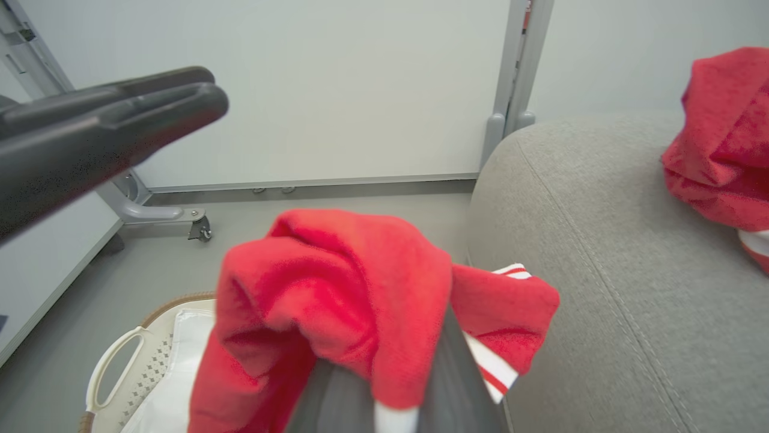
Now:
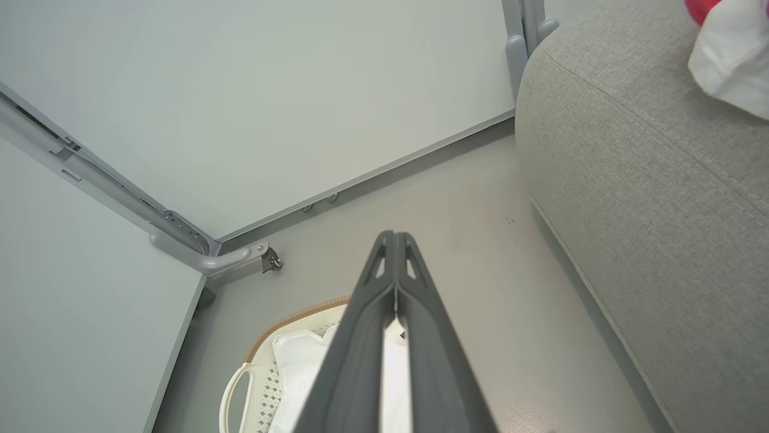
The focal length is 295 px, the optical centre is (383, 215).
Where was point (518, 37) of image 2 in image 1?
[500, 116]
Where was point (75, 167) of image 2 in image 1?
[22, 57]
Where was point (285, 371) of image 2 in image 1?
[179, 347]
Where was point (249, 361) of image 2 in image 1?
[144, 325]
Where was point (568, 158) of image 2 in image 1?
[506, 232]
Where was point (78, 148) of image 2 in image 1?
[32, 37]
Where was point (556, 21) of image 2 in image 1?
[533, 116]
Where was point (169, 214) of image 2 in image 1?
hidden
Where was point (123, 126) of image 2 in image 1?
[97, 37]
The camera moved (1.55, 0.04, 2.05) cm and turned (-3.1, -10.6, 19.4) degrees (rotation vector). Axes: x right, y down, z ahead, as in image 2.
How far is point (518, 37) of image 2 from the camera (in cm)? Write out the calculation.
Match in image 1: (500, 116)
Lens distortion: small
Corrected for the turn = (500, 116) rotated by (3.1, 10.6, -19.4) degrees = (523, 42)
Disparity in x = 523 - 518 = 5 px, too small to triangulate
Estimated depth ~ 57.0 cm
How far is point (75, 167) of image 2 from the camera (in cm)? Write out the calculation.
Match in image 1: (22, 57)
Lens distortion: too large to triangulate
Estimated depth ~ 62.2 cm
